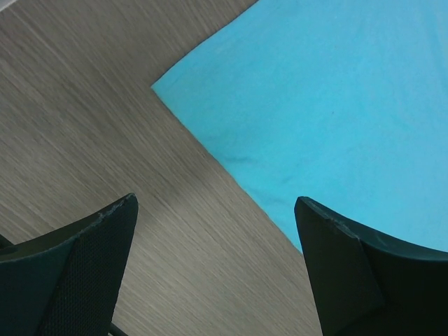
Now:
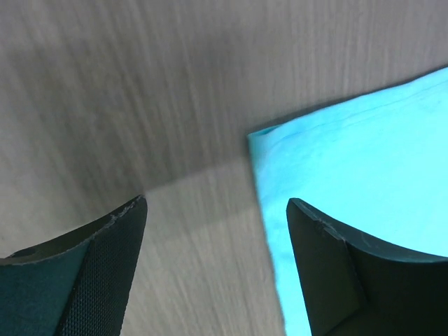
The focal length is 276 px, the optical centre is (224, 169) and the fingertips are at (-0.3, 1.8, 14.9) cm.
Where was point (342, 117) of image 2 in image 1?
[213, 48]
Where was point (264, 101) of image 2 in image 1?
[152, 63]
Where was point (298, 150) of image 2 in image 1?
[194, 83]
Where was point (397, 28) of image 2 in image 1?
out of view
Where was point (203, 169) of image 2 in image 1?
[135, 119]
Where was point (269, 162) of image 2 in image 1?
[175, 98]
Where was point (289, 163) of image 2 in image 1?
[192, 94]
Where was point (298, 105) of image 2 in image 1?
[176, 54]
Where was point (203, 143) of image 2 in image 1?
[127, 104]
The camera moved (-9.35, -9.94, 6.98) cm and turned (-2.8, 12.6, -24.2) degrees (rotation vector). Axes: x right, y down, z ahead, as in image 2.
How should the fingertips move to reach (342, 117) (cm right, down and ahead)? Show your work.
Match in image 1: (213, 48)
Lens distortion: small
Without the rotation = (213, 48) rotated by (2.8, -12.6, 24.2) degrees = (208, 24)
Shift in x = 208 - 342 = -134 px
Pixels from centre = 208 - 224 = -16 px
Depth = (focal length * move right - pixels from centre * move ahead) / shift = (276 * (-9.35) - (-16) * 6.98) / (-134) = (-2580.6 - (-111.68)) / (-134) = -2468.92 / (-134) = 18.4 cm
Right of the camera = (x - centre x) * depth / focal length = (342 - 224) * 18.4 / 276 = 7.9 cm
Down from the camera = (y - centre y) * depth / focal length = (117 - 169) * 18.4 / 276 = -3.5 cm
From the fingertips = (right, down, depth) - fingertips = (7.9, -3.5, 18.4) - (-0.3, 1.8, 14.9) = (8.2, -5.3, 3.5) cm
Between the fingers? no
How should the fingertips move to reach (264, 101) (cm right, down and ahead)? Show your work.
Match in image 1: (152, 63)
Lens distortion: small
Without the rotation = (152, 63) rotated by (2.8, -12.6, 24.2) degrees = (141, 4)
Shift in x = 141 - 264 = -123 px
Pixels from centre = 141 - 224 = -83 px
Depth = (focal length * move right - pixels from centre * move ahead) / shift = (276 * (-9.35) - (-83) * 6.98) / (-123) = (-2580.6 - (-579.34)) / (-123) = -2001.26 / (-123) = 16.3 cm
Right of the camera = (x - centre x) * depth / focal length = (264 - 224) * 16.3 / 276 = 2.4 cm
Down from the camera = (y - centre y) * depth / focal length = (101 - 169) * 16.3 / 276 = -4.0 cm
From the fingertips = (right, down, depth) - fingertips = (2.4, -4.0, 16.3) - (-0.3, 1.8, 14.9) = (2.7, -5.8, 1.4) cm
Between the fingers? no
